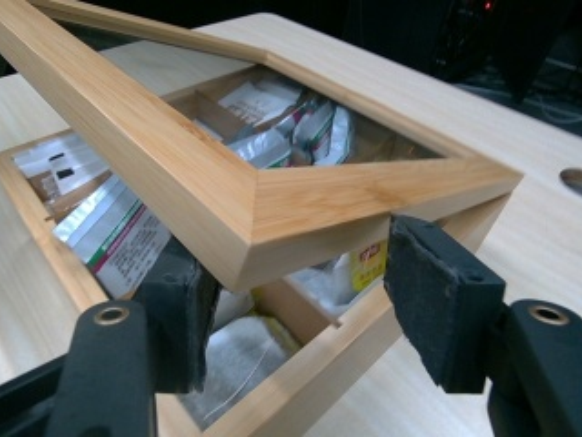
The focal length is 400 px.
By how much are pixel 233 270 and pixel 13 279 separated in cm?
25.4

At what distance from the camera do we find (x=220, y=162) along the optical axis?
3.69 inches

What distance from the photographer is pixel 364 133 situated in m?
0.28

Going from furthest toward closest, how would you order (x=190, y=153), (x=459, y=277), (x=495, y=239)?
(x=495, y=239)
(x=190, y=153)
(x=459, y=277)

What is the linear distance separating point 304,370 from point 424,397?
11.0cm

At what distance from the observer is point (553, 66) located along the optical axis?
77.73 inches

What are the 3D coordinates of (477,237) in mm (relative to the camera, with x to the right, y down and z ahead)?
(115, 12, 252)

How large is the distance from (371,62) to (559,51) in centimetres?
188.7

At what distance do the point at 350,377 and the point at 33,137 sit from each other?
366 millimetres

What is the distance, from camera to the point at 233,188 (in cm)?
8.6

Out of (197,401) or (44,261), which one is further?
(44,261)

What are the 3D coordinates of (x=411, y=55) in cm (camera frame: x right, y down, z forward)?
(50.6, -68.6, 168.8)

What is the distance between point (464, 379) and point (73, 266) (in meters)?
0.17

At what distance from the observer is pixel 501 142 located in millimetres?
427

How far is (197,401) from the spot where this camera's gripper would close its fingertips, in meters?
0.10

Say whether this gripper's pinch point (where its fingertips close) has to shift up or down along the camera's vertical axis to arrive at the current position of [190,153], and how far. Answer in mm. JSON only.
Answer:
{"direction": "up", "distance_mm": 22}

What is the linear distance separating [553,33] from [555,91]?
63.0 cm

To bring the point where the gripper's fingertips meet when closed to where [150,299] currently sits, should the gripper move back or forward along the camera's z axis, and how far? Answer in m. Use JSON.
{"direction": "back", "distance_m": 0.043}

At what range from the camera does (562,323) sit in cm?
6.4

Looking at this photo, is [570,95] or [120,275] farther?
[570,95]

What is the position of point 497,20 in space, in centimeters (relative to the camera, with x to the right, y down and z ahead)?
(94.6, -90.8, 186.0)

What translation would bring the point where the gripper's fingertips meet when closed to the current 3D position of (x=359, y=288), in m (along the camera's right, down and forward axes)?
(0.032, 0.029, 0.093)

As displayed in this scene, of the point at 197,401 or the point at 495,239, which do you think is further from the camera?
the point at 495,239

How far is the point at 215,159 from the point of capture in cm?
9.5

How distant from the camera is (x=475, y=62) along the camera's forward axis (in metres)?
1.96

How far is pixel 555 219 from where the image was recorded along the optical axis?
34.6 centimetres

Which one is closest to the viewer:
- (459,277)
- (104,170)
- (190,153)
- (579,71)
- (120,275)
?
(459,277)
